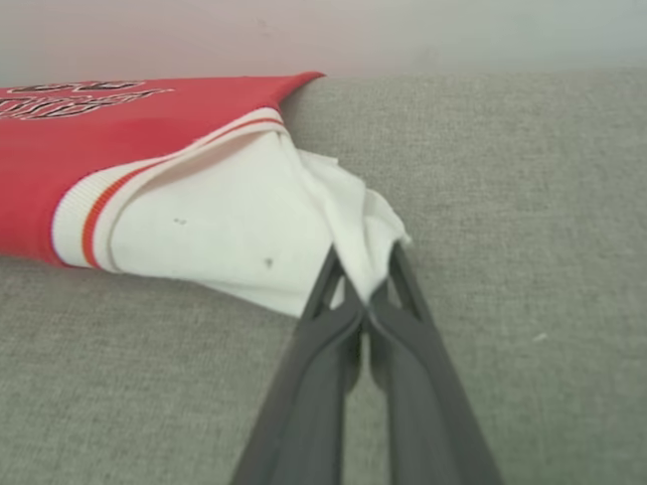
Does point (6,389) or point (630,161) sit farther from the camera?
Point (630,161), I'd say.
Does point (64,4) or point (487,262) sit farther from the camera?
Point (64,4), I'd say.
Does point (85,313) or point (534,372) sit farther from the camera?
Point (85,313), I'd say.
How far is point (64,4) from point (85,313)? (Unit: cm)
That's roughly 31.9 cm.
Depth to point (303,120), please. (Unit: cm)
Close to 23.2 cm.
